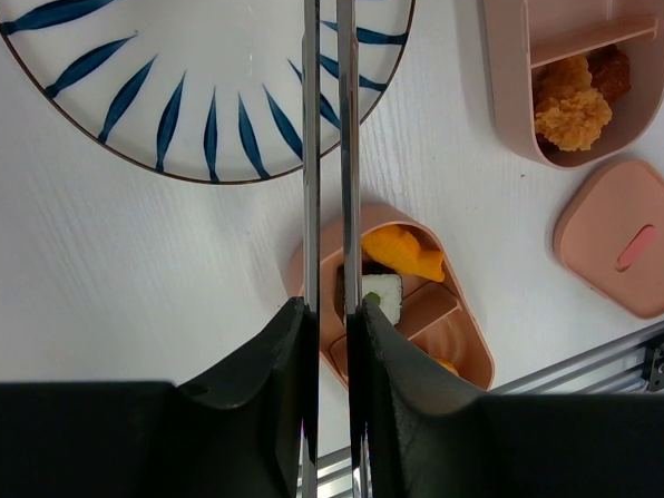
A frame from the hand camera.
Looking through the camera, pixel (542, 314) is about 39 cm away.
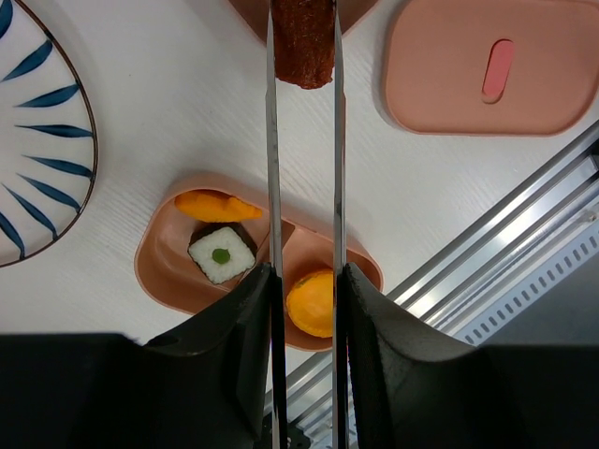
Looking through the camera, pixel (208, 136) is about 27 cm away.
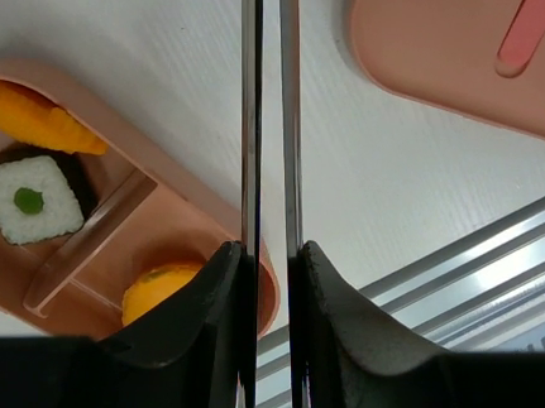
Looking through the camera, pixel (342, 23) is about 24 cm away.
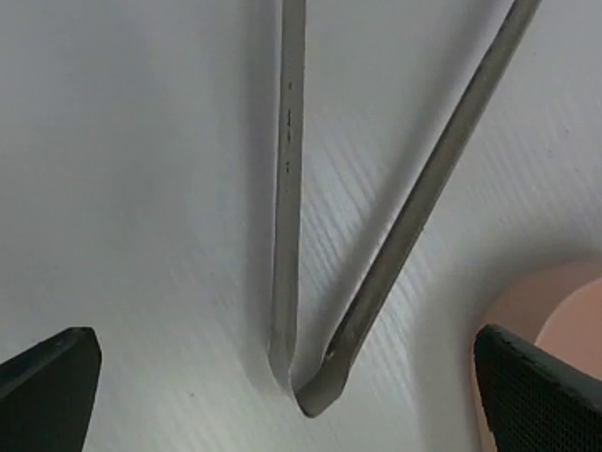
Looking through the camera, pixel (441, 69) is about 25 cm away.
